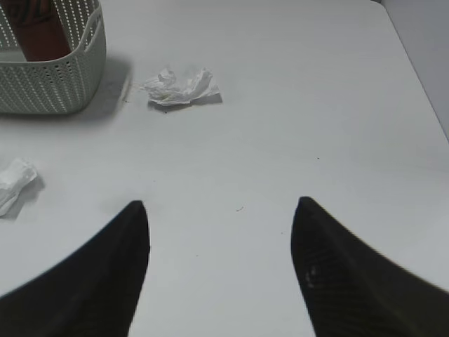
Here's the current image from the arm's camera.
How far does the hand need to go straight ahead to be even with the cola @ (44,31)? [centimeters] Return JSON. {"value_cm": 31}
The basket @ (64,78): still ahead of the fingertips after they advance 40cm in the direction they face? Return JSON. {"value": false}
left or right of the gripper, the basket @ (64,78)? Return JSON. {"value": "left"}
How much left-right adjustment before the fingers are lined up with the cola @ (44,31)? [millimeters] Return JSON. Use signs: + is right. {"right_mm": -192}
